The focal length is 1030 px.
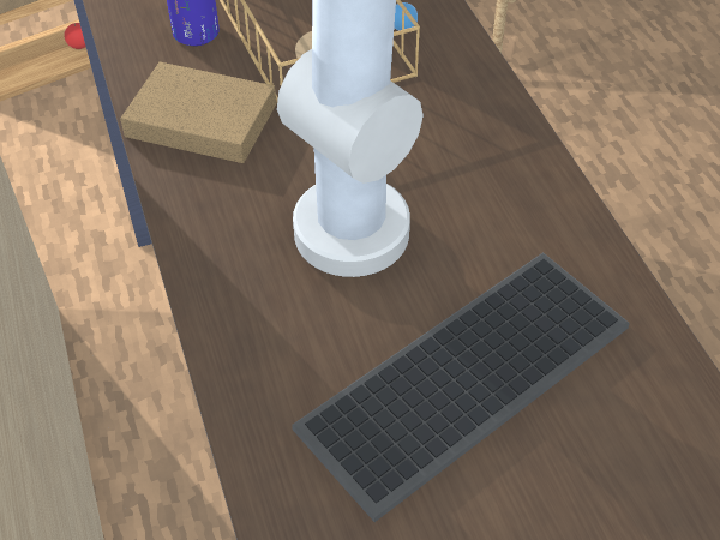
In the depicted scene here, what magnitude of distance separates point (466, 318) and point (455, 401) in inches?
4.18

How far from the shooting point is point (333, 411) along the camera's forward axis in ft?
3.401

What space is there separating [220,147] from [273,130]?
84mm

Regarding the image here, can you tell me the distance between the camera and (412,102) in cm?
102.9

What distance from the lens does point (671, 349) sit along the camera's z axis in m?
1.102

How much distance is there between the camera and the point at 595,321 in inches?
43.55

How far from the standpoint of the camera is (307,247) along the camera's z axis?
1.157m

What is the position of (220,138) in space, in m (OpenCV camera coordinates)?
(-0.173, -0.162, 1.267)

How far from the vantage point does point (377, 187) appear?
1.112 meters

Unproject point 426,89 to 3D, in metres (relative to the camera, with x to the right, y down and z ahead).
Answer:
(0.089, -0.242, 1.374)

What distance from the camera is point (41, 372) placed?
165.6 centimetres

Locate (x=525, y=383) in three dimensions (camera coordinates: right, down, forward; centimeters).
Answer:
(17.0, 11.6, 105.6)

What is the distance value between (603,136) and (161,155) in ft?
5.252

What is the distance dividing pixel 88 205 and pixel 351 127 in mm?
1615

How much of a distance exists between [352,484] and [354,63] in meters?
0.401

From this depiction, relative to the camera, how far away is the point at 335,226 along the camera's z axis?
45.13 inches

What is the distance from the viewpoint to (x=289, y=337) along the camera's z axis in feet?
3.659
